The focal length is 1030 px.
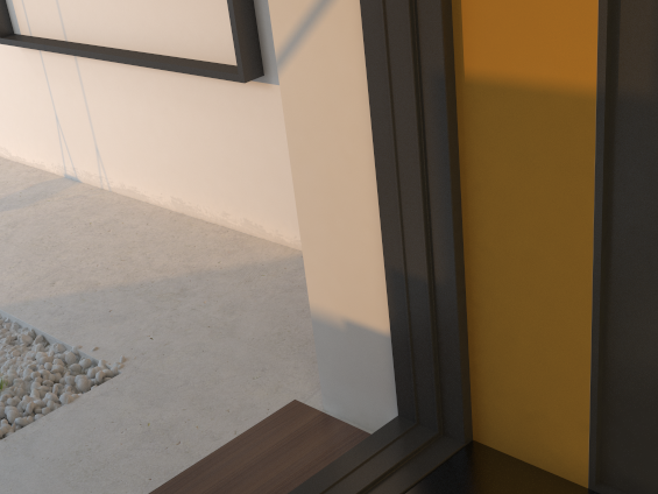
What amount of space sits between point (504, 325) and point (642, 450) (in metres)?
0.44

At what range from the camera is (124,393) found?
355cm

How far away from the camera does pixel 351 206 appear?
2864mm

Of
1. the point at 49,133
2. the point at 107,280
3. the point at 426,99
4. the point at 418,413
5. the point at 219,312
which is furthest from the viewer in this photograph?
the point at 49,133

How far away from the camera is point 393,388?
3.04 metres

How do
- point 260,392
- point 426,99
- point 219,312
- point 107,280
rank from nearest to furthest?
point 426,99, point 260,392, point 219,312, point 107,280

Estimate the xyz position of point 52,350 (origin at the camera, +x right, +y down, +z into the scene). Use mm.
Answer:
(-1087, 402, 3971)

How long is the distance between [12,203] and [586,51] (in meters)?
3.93

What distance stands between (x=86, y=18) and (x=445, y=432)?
117 inches

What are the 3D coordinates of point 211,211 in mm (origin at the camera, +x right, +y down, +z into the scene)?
(-551, -165, 4829)

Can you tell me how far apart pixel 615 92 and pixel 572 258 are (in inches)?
15.6

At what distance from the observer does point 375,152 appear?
8.75 feet

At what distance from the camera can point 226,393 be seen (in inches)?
137

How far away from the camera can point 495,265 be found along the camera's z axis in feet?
8.44

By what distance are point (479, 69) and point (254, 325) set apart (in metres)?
1.77

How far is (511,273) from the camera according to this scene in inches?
100

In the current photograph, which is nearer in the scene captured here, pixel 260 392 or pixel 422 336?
pixel 422 336

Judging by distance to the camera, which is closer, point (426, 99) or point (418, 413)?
point (426, 99)

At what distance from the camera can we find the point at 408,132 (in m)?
2.55

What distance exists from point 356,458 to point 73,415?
1141mm

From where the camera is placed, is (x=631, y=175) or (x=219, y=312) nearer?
(x=631, y=175)

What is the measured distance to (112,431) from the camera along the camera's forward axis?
11.0ft

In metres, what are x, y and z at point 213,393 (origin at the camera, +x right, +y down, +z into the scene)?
(-0.40, 0.50, 3.49)
